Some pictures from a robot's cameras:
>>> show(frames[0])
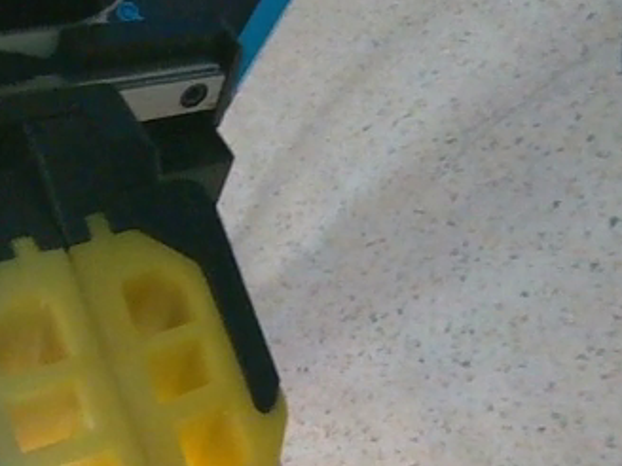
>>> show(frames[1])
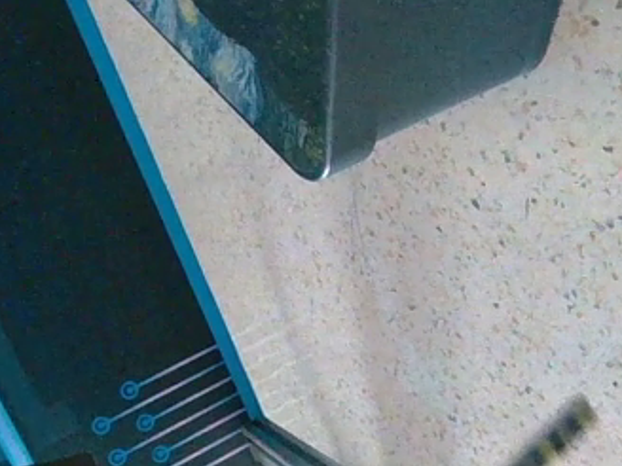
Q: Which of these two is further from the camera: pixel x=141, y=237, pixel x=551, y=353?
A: pixel x=141, y=237
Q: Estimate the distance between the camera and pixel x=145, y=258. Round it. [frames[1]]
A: about 70 cm
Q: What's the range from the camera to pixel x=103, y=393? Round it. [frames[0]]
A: about 10 cm
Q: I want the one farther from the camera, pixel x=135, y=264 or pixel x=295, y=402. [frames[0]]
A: pixel x=295, y=402
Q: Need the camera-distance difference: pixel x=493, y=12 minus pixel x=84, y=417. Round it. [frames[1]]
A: about -49 cm
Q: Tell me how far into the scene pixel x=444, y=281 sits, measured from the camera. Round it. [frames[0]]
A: about 32 cm
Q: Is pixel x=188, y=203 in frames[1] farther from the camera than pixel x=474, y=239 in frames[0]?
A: yep
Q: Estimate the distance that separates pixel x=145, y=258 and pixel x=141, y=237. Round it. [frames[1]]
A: about 2 cm
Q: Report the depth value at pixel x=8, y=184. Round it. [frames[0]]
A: about 11 cm
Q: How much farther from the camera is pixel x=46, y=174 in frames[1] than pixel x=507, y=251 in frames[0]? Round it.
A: 37 cm
